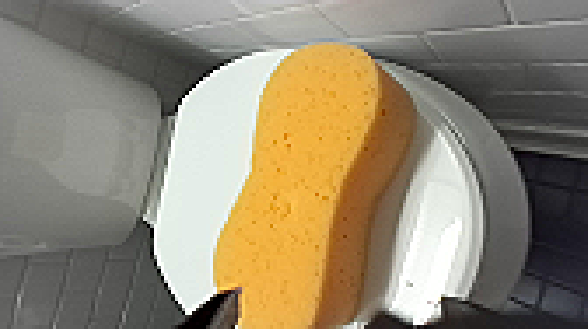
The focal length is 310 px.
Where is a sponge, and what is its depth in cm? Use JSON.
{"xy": [334, 124], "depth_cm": 21.4}
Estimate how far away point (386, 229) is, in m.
0.237
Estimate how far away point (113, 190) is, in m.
0.546
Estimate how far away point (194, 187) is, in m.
0.452
